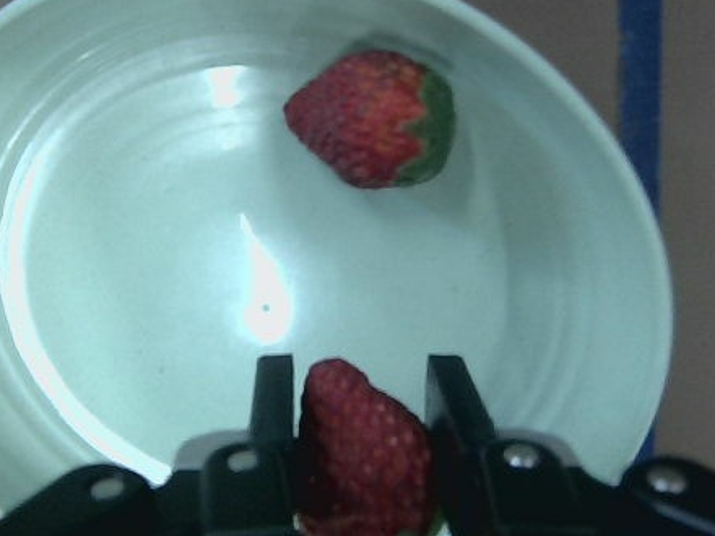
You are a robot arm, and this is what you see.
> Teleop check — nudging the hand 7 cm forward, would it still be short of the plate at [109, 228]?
no
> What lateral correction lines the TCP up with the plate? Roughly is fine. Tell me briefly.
Close to 7 cm left.
